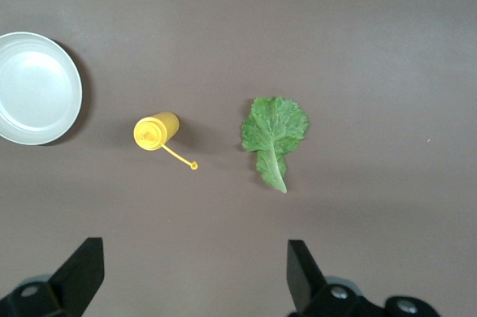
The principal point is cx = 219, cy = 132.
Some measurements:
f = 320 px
### What would the camera-frame (x right, y up, z backward) coordinates of the yellow squeeze bottle be, in cm, if you shifted the origin to the gripper's fingertips?
(-7.5, 6.5, -26.9)

### what's the x/y/z offset of the leaf from the fingertips in cm? camera axes: x right, y up, z backward
(11.2, 7.3, -39.9)

